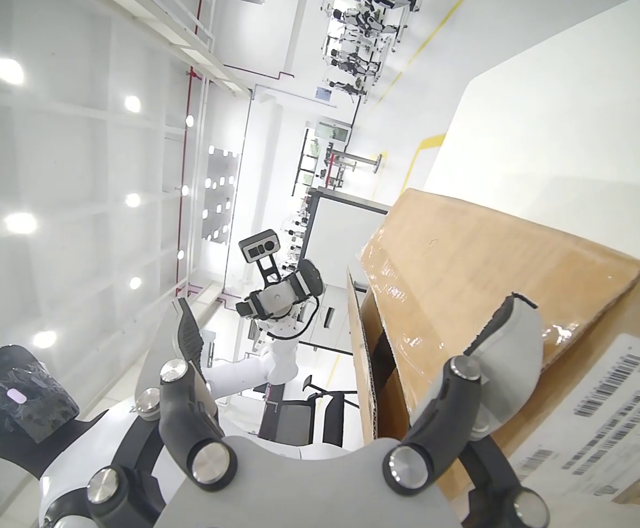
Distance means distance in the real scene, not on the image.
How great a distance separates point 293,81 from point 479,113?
17.103ft

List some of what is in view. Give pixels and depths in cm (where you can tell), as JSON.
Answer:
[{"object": "white label", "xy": [612, 411]}, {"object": "box", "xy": [488, 252], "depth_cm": 14.9}]

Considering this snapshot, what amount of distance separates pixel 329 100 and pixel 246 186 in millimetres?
2317

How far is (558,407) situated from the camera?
0.334 feet

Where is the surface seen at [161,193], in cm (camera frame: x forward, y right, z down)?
(446.8, -273.1, -116.9)

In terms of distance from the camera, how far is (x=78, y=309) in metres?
3.36

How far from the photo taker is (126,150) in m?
3.63

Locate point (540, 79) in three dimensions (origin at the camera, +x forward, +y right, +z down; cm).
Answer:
(39.6, 34.1, -28.5)

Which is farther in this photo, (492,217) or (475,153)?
(475,153)

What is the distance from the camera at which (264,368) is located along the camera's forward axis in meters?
0.65

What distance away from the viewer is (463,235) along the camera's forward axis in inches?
6.89

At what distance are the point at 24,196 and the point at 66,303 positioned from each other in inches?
55.25

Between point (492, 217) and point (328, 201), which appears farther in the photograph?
point (328, 201)

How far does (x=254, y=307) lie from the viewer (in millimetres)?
429

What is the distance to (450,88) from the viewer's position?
227.8cm

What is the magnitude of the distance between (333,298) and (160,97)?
4.70 meters

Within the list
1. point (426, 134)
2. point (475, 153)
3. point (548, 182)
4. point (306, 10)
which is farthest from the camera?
point (306, 10)

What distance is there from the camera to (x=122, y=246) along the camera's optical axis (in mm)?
3893
